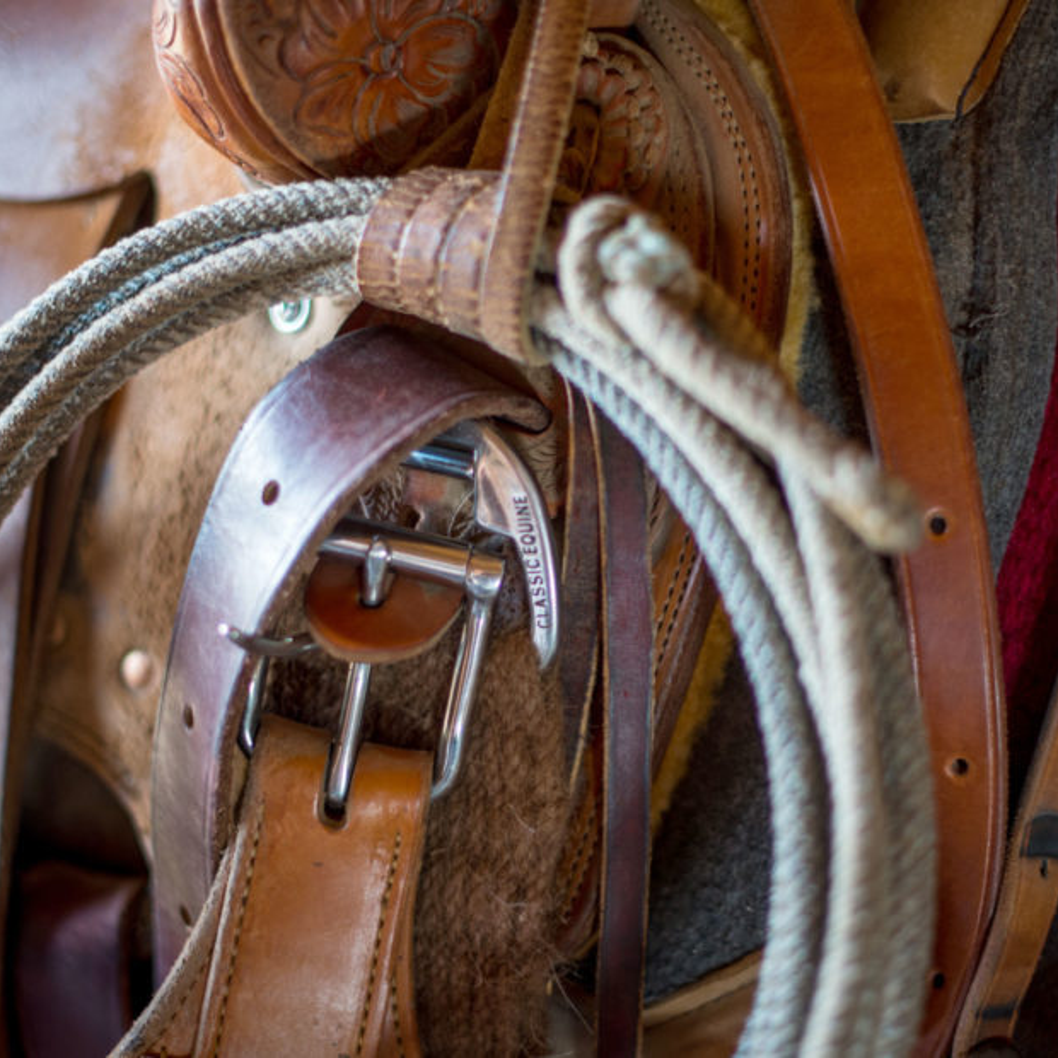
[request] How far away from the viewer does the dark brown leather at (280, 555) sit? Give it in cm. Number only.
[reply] 33.1
